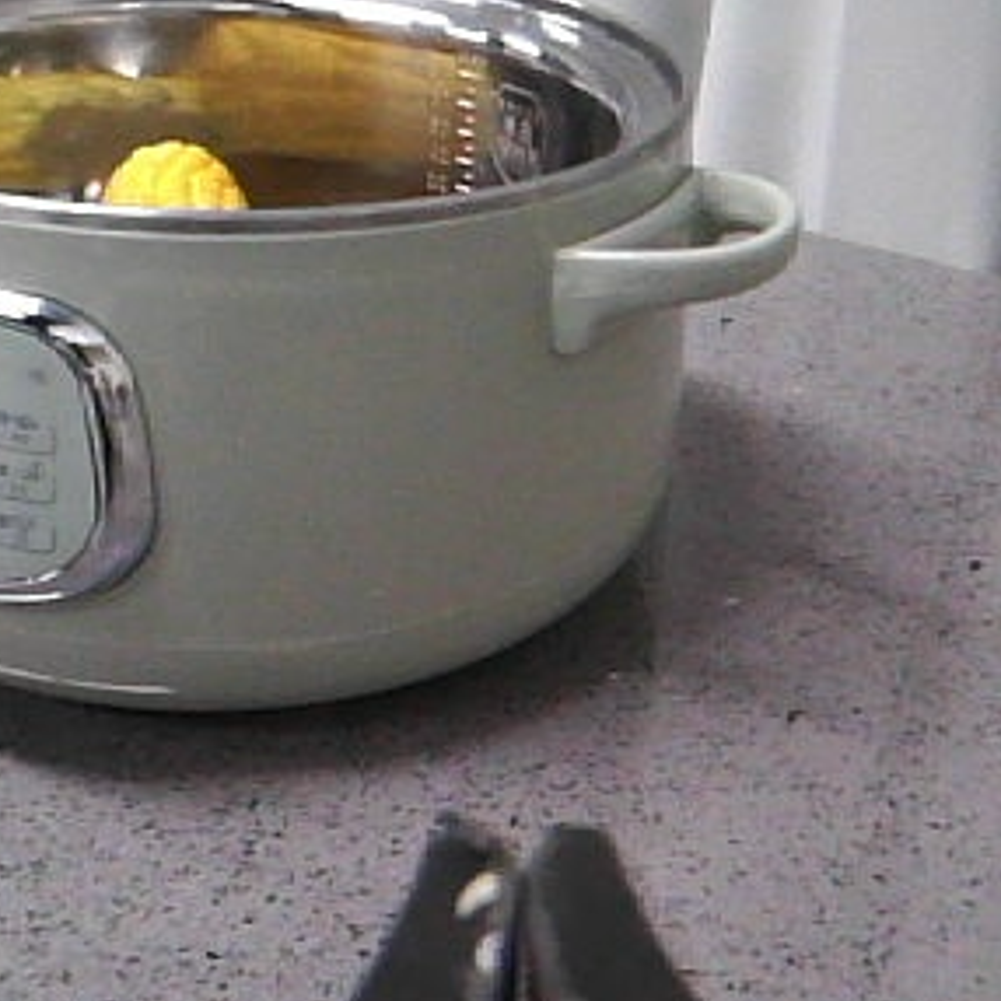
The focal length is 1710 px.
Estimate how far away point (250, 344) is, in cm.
34.2
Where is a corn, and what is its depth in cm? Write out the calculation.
Position in the image: (166, 173)
Endpoints: (113, 175), (229, 175)
Apparent size = 229 - 113 = 116 px
True size: about 3.2 cm
Distance from the camera = focal length * true size / apparent size = 1710 * 3.2 / 116 = 47.2 cm
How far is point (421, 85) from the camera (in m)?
0.523
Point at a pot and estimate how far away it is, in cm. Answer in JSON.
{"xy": [320, 442], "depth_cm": 35.6}
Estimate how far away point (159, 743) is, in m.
0.404
